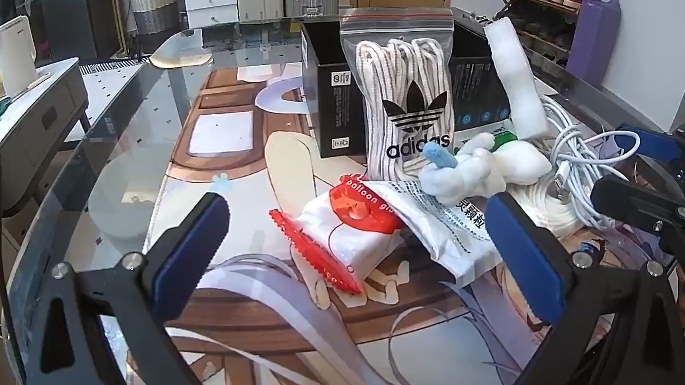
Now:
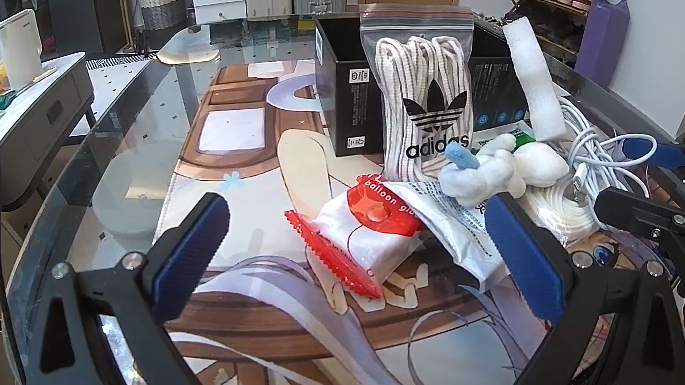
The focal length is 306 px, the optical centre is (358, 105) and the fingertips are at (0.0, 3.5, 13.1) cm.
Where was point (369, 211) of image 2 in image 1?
[349, 210]
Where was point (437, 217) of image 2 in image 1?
[416, 215]
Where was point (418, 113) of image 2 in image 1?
[398, 113]
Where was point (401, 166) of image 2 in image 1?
[383, 166]
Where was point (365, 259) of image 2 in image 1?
[345, 255]
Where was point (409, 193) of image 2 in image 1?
[389, 192]
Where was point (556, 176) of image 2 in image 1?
[539, 174]
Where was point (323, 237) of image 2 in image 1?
[306, 235]
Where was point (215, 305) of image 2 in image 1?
[205, 301]
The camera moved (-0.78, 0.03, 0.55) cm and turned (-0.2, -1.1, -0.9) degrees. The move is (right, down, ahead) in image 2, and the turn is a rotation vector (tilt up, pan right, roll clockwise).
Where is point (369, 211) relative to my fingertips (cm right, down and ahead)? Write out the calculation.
Same point in image 1: (349, 210)
Lens distortion: small
Without the rotation = (349, 210) rotated by (0.2, 1.1, 0.9) degrees = (353, 209)
Parallax in x = 353 − 369 = -16 px
Pixels from centre = 353 − 358 = -5 px
Depth = (focal length × move right − pixels from centre × move ahead) / parallax = (306 × (-0.78) − (-5) × 0.55) / (-16) = (-238.68 − (-2.75)) / (-16) = -235.93 / (-16) = 14.7 cm
Right of the camera ≈ 0.5 cm
Down from the camera ≈ 5.3 cm
Offset = (right, down, depth) − fingertips = (0.5, 5.3, 14.7) − (0.0, 3.5, 13.1) = (0.5, 1.8, 1.6) cm
Between the fingers? no
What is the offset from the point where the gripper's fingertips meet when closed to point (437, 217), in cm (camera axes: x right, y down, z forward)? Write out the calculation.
Same point in image 1: (416, 215)
Lens distortion: too large to triangulate
Estimated depth ≈ 13.8 cm
Right of the camera ≈ 3.8 cm
Down from the camera ≈ 5.5 cm
Offset = (right, down, depth) − fingertips = (3.8, 5.5, 13.8) − (0.0, 3.5, 13.1) = (3.8, 2.0, 0.7) cm
Between the fingers? no
